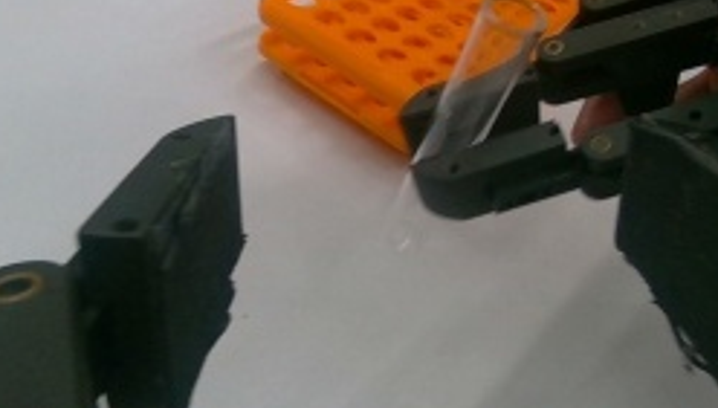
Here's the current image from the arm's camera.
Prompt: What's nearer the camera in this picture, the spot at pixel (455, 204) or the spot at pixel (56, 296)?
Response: the spot at pixel (56, 296)

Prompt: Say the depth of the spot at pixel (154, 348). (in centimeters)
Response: about 7.6 cm

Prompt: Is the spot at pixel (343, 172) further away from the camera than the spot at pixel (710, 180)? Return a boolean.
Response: true

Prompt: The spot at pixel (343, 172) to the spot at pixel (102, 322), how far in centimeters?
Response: about 25.4 cm

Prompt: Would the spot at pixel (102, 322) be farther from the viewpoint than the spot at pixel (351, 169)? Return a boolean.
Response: false

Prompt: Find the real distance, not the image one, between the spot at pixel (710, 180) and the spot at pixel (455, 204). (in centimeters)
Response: about 8.2 cm

